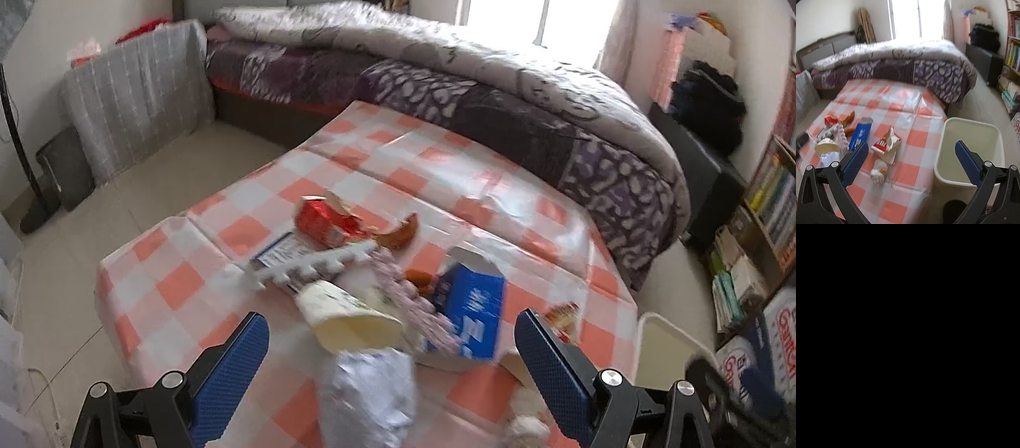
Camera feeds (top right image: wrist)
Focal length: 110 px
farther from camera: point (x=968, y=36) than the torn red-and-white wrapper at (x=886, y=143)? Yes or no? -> Yes.
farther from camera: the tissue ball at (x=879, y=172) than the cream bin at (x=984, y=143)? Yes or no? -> No.
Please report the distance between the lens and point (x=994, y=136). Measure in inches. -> 11.3 in.
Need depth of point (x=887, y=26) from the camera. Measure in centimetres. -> 201.3 cm.
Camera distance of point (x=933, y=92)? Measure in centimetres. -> 56.8 cm.
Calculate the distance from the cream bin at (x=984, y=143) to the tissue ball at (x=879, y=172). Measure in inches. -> 15.4 in.
